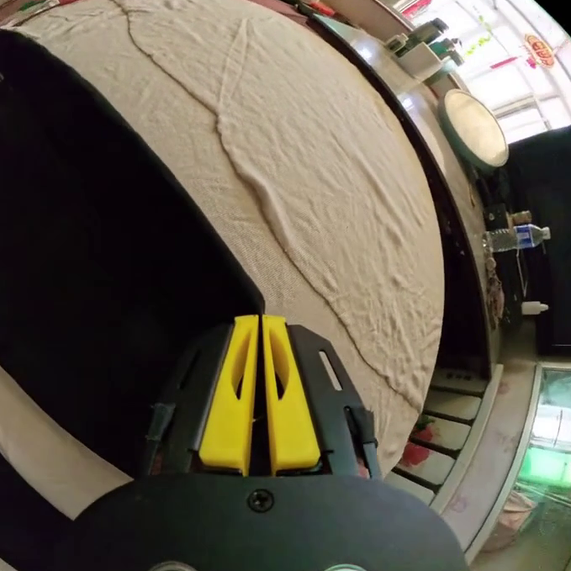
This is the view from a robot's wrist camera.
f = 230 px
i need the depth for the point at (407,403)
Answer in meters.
0.389
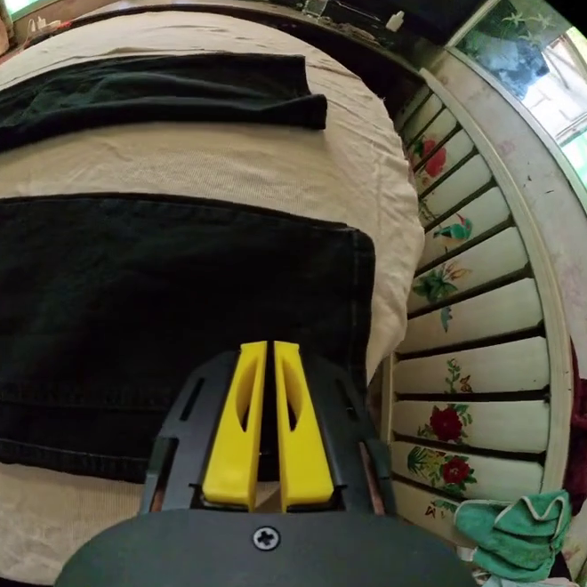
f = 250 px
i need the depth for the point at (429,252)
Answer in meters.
0.753
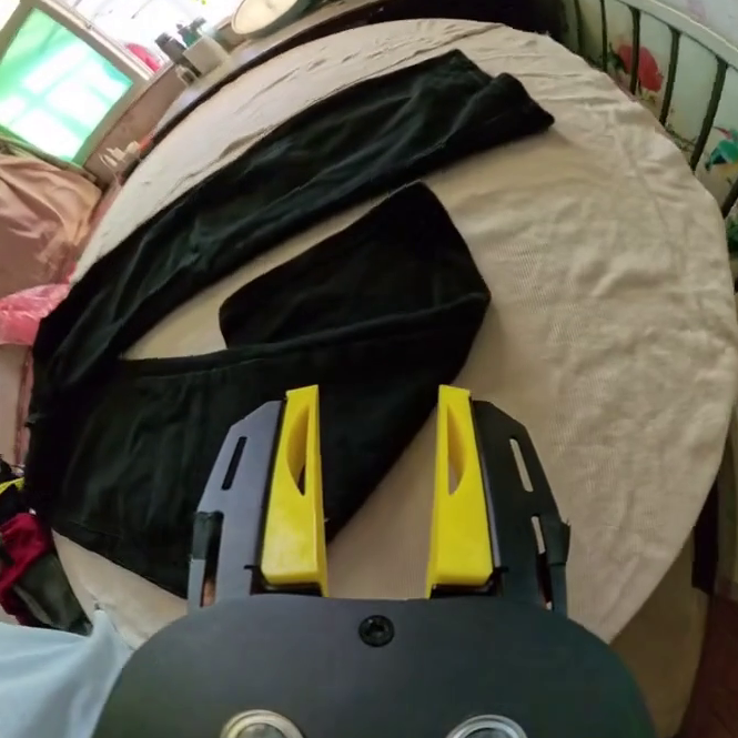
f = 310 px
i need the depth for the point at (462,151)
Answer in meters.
0.235
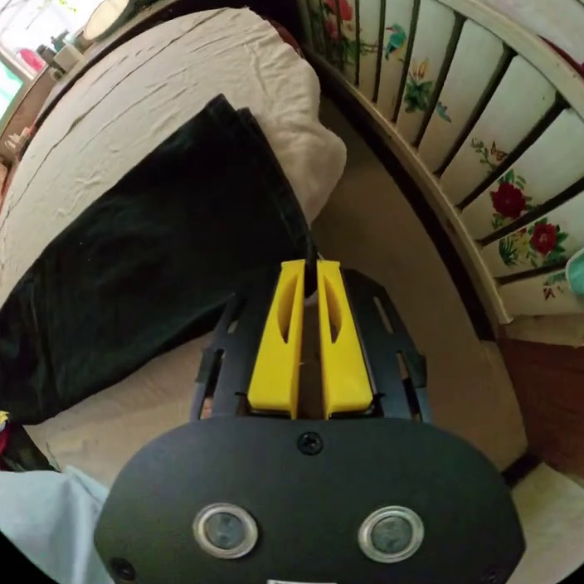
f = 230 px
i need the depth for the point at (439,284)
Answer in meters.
0.903
